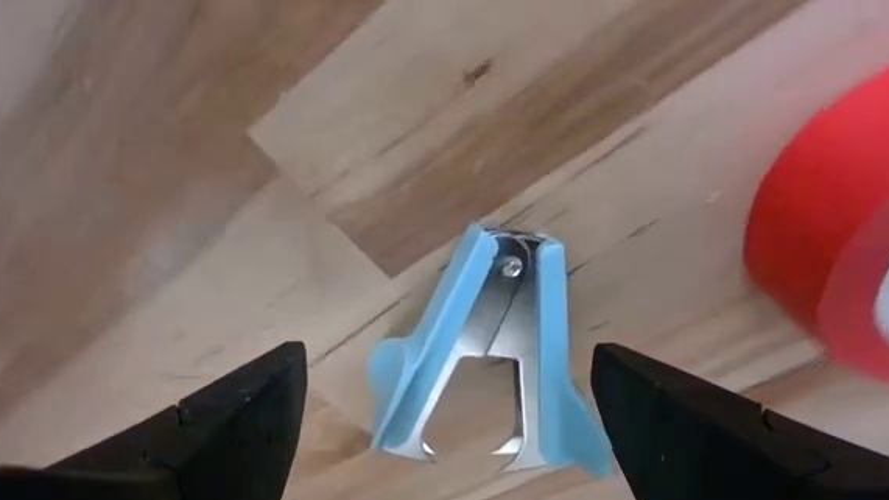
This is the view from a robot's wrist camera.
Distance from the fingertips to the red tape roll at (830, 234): 74 millimetres.
